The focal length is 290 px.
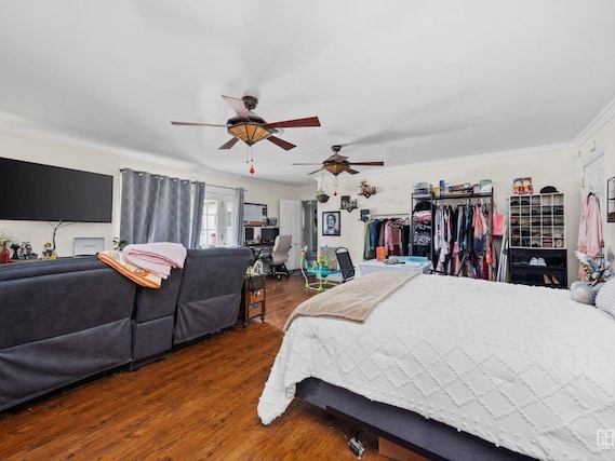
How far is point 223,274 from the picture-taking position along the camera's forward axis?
274 centimetres

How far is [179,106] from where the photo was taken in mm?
2743

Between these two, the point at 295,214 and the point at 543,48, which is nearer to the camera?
the point at 543,48

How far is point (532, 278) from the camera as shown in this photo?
4123mm

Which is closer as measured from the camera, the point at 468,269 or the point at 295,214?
the point at 468,269

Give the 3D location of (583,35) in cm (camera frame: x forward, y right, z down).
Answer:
(186, 169, -120)

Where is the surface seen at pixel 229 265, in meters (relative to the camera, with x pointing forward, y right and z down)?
(2.76, -0.77, 0.34)

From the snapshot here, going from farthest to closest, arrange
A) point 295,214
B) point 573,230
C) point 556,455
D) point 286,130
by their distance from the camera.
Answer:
point 295,214
point 573,230
point 286,130
point 556,455

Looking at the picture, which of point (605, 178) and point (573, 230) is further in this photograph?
point (573, 230)

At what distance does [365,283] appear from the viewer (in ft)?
7.19

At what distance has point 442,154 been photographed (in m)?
4.63

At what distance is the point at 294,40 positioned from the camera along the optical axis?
182cm

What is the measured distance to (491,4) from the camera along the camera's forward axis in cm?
160

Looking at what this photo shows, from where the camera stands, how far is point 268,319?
3.56 m

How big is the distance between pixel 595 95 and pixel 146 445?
429cm

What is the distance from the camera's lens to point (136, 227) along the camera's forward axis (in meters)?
4.54

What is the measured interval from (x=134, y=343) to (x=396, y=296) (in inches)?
79.0

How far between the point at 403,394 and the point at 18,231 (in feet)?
15.1

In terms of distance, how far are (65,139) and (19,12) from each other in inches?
104

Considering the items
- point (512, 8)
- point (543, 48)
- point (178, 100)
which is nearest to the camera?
point (512, 8)

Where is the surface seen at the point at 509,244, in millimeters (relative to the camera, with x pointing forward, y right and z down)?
(4263, 2879, 200)

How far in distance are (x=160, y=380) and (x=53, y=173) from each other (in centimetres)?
330

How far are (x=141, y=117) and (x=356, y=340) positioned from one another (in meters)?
3.10
